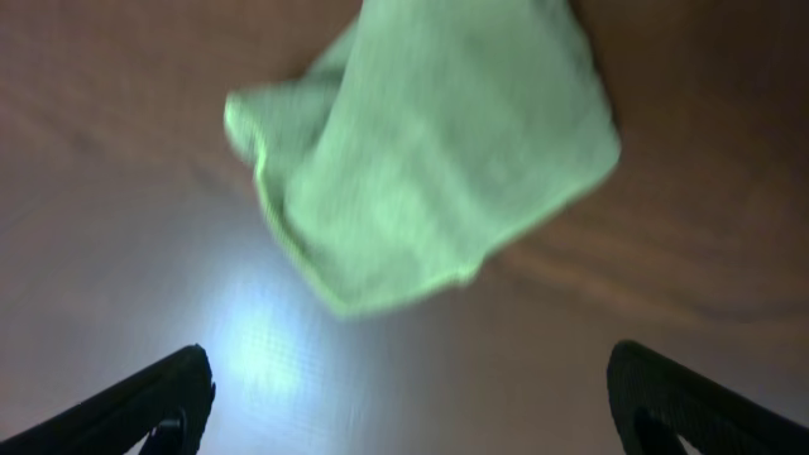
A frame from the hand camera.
### How far away along the pointing direction is the cloth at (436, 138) from the gripper fingertips?
1) 0.074 metres
2) 0.036 metres
3) 0.018 metres
4) 0.149 metres
4

### For alignment with the cloth, how much vertical motion in the tool frame does the gripper need?
1) 0.022 metres down
2) 0.022 metres up
2

### How far do the fingertips need to slide left or right to match up with the cloth?
0.018 metres right

